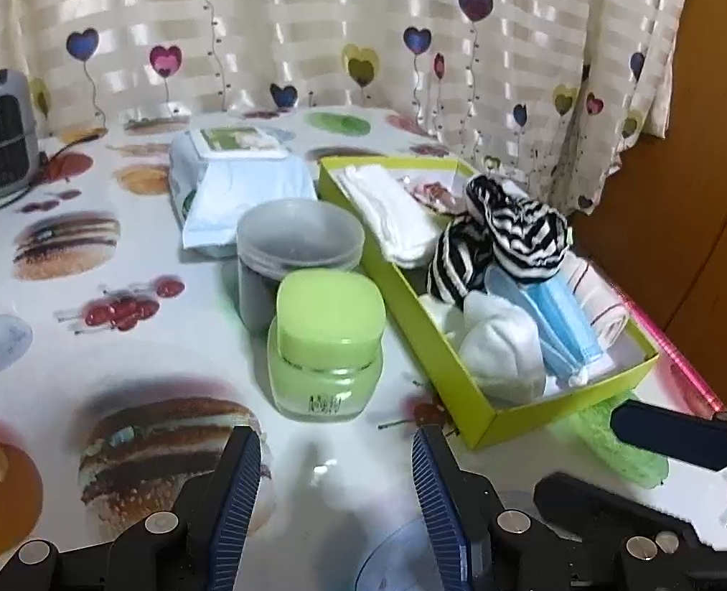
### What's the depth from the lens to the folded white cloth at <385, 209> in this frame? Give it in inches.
11.4 inches

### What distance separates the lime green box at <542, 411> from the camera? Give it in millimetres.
212 millimetres

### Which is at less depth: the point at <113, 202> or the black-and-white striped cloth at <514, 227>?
the black-and-white striped cloth at <514, 227>

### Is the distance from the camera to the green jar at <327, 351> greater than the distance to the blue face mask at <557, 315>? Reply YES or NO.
NO

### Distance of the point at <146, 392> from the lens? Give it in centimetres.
20.8 centimetres

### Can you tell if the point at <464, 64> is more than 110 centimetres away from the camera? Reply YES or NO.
NO

